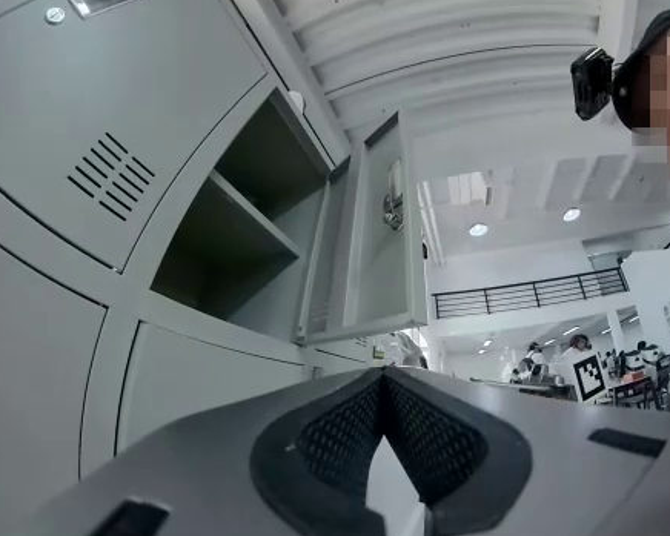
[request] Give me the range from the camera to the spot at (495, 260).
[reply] About 548.0 cm.
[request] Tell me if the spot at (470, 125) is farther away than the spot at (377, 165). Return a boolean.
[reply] True
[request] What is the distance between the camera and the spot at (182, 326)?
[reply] About 22.5 cm.
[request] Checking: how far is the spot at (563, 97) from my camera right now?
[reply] About 85.6 cm.
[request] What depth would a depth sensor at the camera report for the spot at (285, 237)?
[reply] About 46.8 cm.
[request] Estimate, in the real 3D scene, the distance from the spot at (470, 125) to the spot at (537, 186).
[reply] About 408.9 cm.
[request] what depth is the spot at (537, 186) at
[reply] About 360.3 cm.
